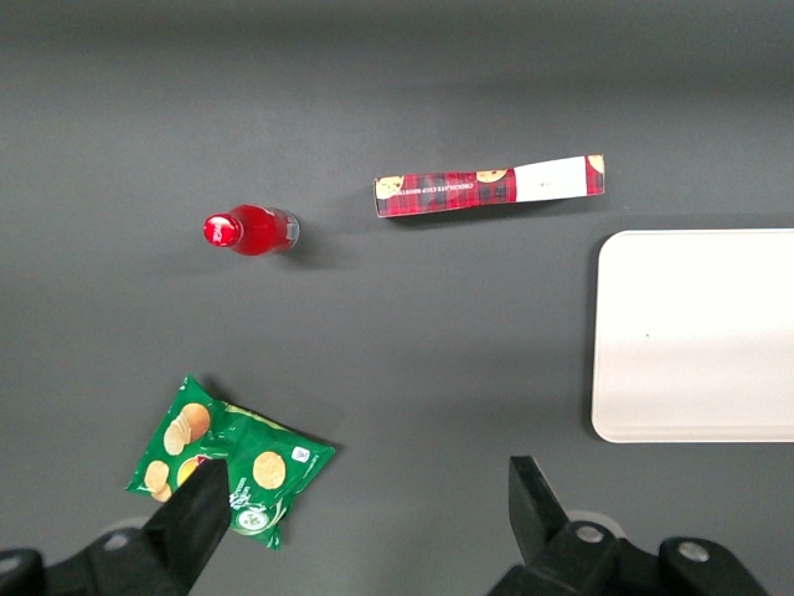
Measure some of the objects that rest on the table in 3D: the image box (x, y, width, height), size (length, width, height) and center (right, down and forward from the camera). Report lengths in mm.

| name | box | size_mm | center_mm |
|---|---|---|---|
| red bottle | [203, 205, 96, 51] | [46, 44, 177] | [-137, -70, 497] |

